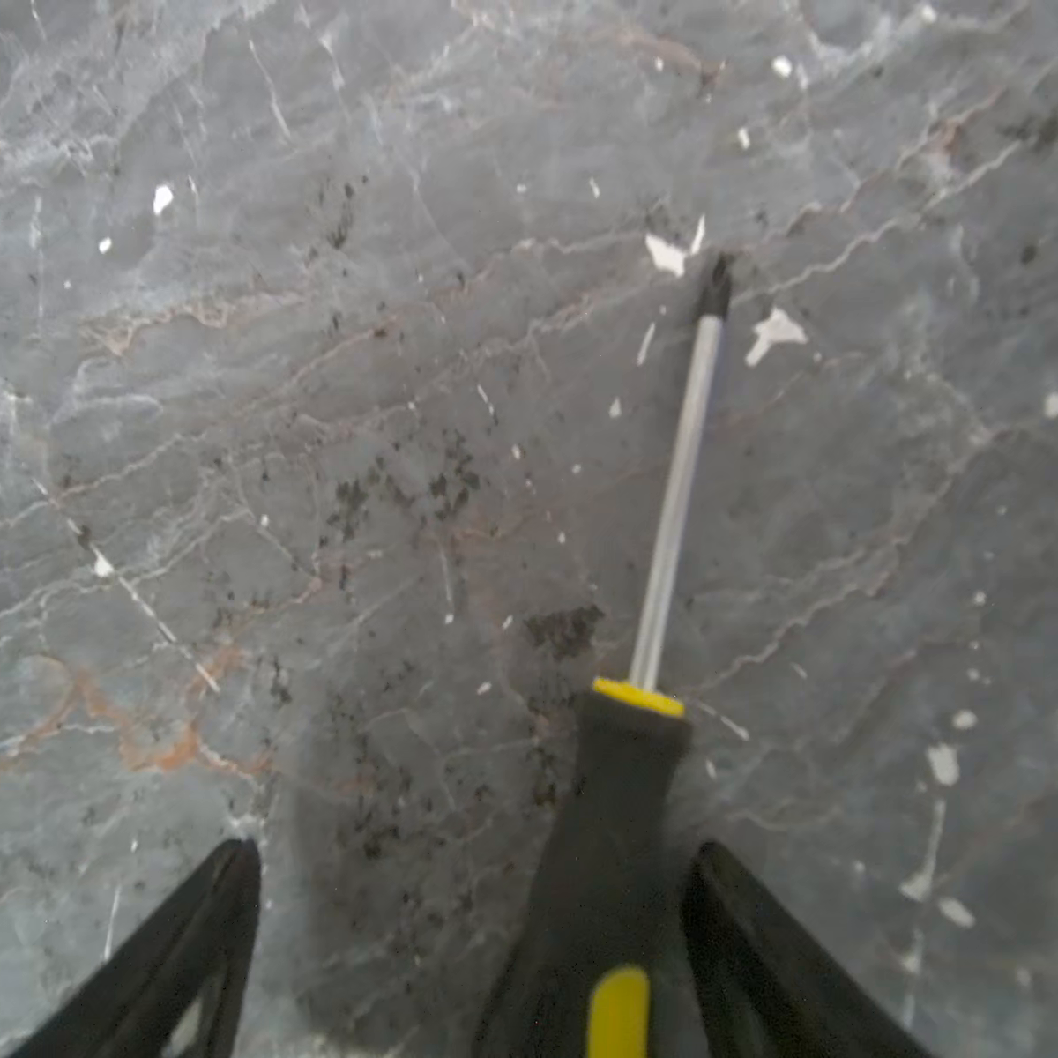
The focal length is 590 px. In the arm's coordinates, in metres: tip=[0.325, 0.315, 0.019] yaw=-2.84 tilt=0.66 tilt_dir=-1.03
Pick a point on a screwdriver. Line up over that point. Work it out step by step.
Screwdriver: at (570, 994)
Going straight down, the gripper lands at: (481, 845)
Gap right in the image ≈ 0.015 m
Gap up in the image ≈ -0.019 m
Image right, in the arm's axes = (cos(yaw), sin(yaw)) = (cos(-2.84), sin(-2.84)) = (-0.955, -0.297)
Image up, in the arm's axes = (-sin(yaw), cos(yaw)) = (0.297, -0.955)
Move = gap right × image right + gap up × image up = 0.015 × (-0.955, -0.297) + (-0.019) × (0.297, -0.955) = (-0.020, 0.014) m
New position = tip + move = (0.325, 0.315) + (-0.020, 0.014) = (0.305, 0.329) m
Length of the move = √((-0.020)² + 0.014²) = 0.024 m
Lined up to begin with (within 0.02 m)? 0.024 ≥ 0.02, so no
